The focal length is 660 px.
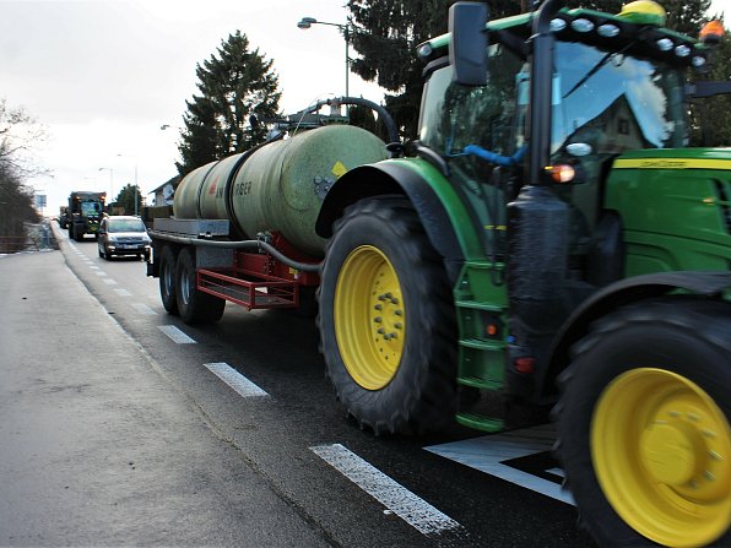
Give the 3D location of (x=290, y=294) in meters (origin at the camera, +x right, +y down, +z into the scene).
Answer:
(-0.80, 0.22, 7.06)

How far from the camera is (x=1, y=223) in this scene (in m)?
39.8

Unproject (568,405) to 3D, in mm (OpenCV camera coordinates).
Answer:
(813, 526, 2637)

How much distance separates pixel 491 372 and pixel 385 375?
1.02 m

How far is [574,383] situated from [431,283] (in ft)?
4.11

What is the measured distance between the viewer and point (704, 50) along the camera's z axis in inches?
149

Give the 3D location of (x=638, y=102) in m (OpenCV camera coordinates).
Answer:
(1.46, -0.92, 3.52)

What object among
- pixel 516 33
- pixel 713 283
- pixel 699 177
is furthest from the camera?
pixel 516 33

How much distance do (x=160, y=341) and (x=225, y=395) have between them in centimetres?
281

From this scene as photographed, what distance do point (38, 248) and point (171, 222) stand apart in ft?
110

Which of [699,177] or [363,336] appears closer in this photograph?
[699,177]

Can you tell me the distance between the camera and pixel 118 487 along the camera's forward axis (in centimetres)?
367

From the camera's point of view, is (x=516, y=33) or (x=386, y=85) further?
(x=386, y=85)

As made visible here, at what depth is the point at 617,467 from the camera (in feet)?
8.37

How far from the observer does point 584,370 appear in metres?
2.57

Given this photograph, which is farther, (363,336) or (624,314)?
(363,336)

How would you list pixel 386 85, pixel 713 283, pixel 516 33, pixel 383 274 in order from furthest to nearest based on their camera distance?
pixel 386 85
pixel 383 274
pixel 516 33
pixel 713 283

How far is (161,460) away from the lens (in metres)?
4.07

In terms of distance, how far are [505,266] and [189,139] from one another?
184 feet

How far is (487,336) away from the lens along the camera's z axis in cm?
346

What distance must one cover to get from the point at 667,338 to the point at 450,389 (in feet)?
5.23

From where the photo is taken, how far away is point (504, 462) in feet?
12.8

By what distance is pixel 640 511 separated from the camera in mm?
2462
